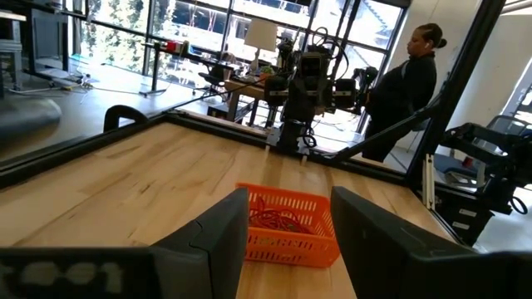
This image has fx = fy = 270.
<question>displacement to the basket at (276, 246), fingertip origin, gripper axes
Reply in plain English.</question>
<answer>0.000 m to the left, 0.166 m down and 0.176 m forward in the hand's frame.</answer>
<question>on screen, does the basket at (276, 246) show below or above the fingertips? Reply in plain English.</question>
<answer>The basket at (276, 246) appears below the fingertips in the photo.</answer>
